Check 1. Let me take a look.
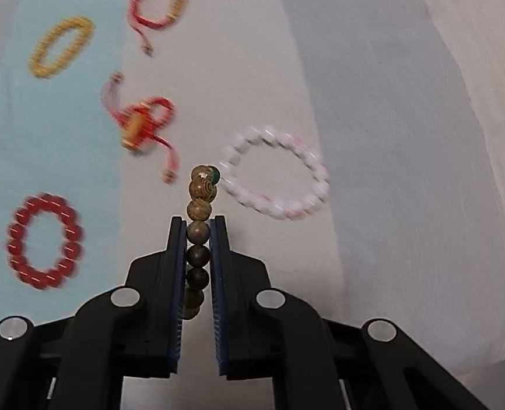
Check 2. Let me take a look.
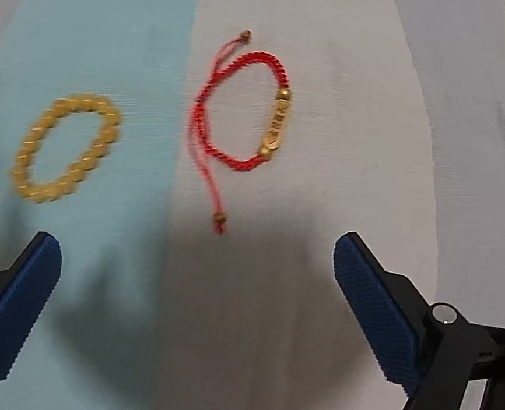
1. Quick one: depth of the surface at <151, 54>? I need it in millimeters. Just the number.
198
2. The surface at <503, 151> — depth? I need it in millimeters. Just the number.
203
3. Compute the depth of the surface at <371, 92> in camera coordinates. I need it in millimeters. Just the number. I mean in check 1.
262
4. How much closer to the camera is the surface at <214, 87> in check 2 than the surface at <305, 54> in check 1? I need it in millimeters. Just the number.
77
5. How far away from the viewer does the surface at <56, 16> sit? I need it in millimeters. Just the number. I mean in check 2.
202
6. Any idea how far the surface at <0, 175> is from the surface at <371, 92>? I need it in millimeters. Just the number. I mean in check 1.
319
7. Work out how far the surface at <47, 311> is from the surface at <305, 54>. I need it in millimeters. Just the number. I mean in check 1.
285
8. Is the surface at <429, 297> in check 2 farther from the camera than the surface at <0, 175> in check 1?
No
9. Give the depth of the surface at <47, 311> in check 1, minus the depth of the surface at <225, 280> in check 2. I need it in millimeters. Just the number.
50
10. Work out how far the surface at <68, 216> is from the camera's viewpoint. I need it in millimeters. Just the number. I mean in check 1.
245
